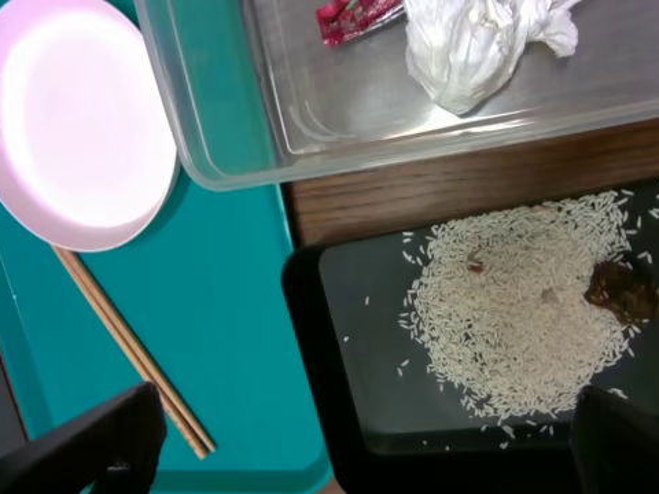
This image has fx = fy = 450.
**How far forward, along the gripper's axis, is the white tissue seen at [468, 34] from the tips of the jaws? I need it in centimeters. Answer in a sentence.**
The axial distance from the jaws to the white tissue seen at [468, 34] is 16.6 cm.

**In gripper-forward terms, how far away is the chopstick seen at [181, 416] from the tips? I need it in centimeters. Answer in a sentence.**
The fingertips would draw level with the chopstick seen at [181, 416] after a forward move of 20.7 cm.

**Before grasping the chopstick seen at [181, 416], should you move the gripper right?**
No

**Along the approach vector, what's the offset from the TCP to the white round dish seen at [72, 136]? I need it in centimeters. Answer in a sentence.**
Moving straight along its axis, the tool tip reaches the level of the white round dish seen at [72, 136] after 27.6 cm.

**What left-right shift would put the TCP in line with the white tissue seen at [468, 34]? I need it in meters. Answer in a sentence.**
Centering the tool tip on the white tissue seen at [468, 34] calls for a sideways translation of 0.049 m right.

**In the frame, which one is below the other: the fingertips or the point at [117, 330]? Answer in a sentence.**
In the frame, the fingertips are below the point at [117, 330].

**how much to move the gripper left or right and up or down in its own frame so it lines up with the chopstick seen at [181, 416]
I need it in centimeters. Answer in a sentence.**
The sideways and vertical offset from the gripper's axis to the chopstick seen at [181, 416] is 15.6 cm left and 21.5 cm down.

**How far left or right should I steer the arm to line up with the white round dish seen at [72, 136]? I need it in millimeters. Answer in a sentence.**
The lateral move that lines the hand up with the white round dish seen at [72, 136] is 232 mm left.

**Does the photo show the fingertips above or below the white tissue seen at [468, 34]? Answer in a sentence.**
In the photo, the fingertips are below the white tissue seen at [468, 34].

